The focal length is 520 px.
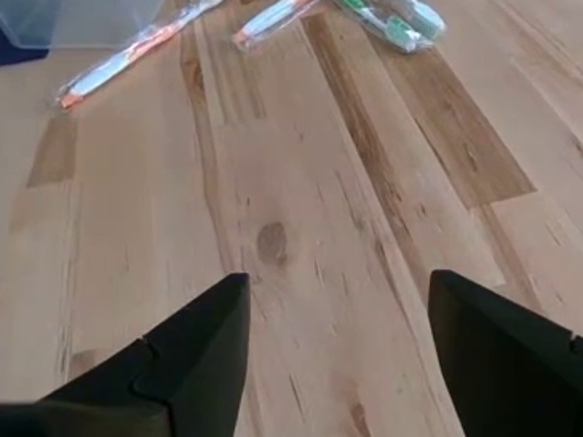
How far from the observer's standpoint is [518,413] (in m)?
0.07

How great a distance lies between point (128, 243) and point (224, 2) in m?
0.26

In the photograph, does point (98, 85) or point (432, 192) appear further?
point (98, 85)

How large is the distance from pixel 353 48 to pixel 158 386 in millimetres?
370

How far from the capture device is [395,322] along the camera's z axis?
0.823 ft

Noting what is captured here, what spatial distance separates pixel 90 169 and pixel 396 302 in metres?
0.22

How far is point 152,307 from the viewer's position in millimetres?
273

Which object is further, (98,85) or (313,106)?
(98,85)

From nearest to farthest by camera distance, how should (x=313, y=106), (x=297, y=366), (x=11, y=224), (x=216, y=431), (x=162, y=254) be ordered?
1. (x=216, y=431)
2. (x=297, y=366)
3. (x=162, y=254)
4. (x=11, y=224)
5. (x=313, y=106)

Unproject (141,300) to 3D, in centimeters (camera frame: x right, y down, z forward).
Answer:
(-7.9, 4.3, 27.6)

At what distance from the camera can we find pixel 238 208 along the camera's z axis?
12.14 inches

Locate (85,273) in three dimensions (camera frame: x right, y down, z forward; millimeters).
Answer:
(-115, 31, 291)

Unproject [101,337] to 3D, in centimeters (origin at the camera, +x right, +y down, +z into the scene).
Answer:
(-9.6, 6.0, 26.5)

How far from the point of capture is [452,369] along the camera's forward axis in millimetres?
94

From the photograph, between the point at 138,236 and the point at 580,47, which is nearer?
the point at 138,236

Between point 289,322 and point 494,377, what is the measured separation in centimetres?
18.4

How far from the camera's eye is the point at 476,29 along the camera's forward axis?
0.39 meters

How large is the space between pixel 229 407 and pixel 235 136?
0.28 meters

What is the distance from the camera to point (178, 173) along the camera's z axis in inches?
13.08

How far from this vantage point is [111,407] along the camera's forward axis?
0.188ft

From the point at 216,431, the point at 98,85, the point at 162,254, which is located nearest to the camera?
the point at 216,431

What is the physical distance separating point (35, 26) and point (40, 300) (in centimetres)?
25.5

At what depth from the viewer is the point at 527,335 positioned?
75mm
